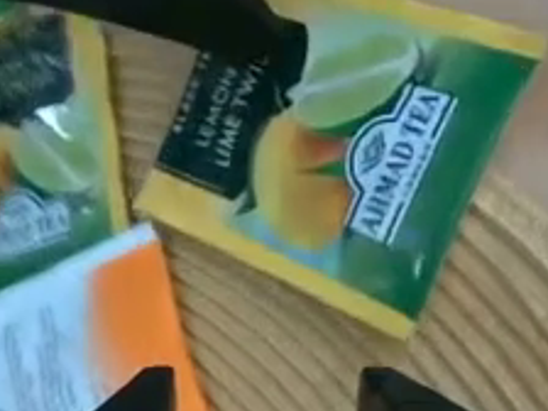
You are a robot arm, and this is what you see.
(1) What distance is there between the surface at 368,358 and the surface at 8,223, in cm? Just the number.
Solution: 10.7
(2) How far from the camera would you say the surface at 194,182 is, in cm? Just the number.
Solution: 19.3
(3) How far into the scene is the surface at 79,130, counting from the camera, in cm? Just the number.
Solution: 21.1
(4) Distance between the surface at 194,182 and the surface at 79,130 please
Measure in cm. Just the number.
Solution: 4.0
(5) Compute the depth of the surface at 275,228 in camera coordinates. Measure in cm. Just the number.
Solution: 18.0
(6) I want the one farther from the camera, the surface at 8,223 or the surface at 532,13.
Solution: surface at 8,223
